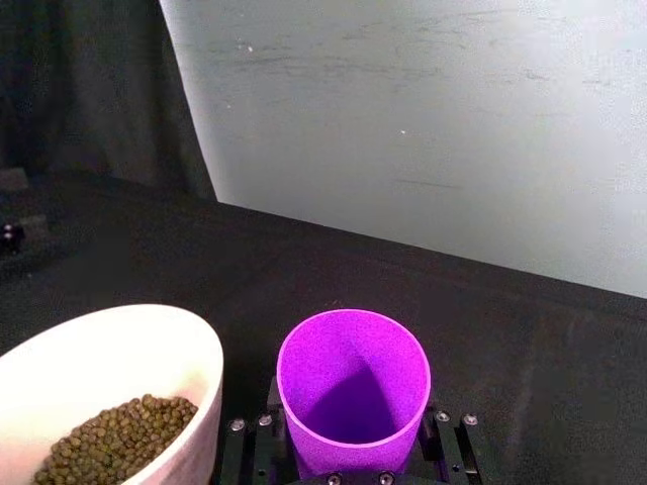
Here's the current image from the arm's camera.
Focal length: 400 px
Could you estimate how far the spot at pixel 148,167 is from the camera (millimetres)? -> about 894mm
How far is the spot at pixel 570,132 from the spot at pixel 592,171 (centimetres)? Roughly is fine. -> about 7cm
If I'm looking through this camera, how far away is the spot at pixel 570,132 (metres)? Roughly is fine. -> about 0.56m
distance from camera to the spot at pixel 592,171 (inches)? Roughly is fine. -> about 22in
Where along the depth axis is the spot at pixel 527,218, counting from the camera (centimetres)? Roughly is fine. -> about 65cm
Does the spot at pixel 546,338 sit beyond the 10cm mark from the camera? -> yes
